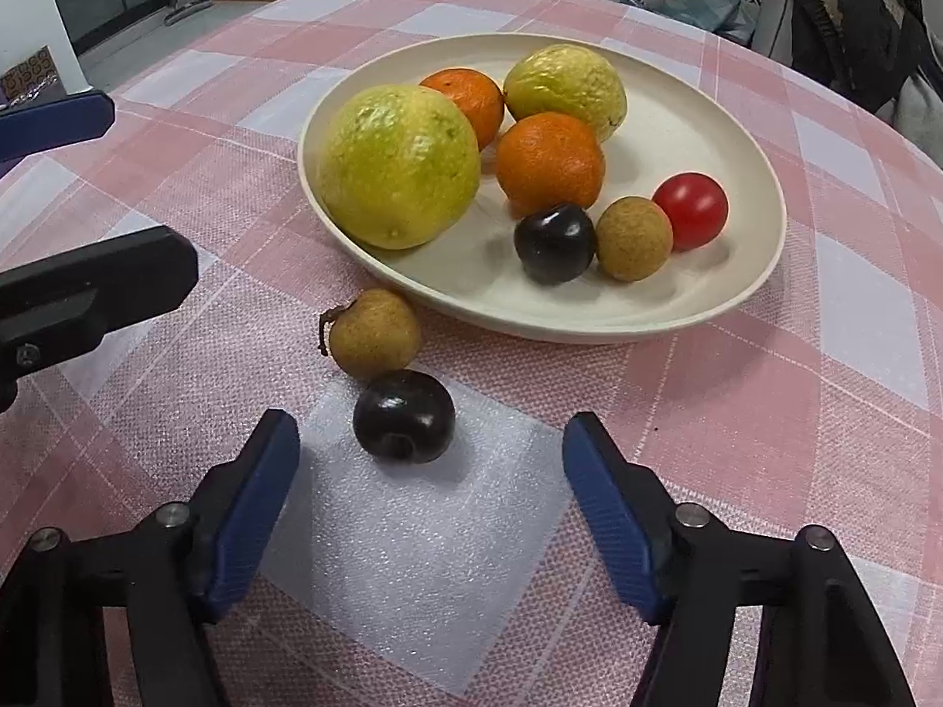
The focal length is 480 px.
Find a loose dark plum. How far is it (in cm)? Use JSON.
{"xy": [404, 416], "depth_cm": 11.0}
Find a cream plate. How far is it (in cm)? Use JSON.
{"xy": [748, 200], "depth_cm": 16.1}
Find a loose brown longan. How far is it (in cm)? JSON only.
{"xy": [375, 330], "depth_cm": 12.3}
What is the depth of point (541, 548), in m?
0.107
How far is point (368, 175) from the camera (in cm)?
12.9
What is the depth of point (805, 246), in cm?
16.7
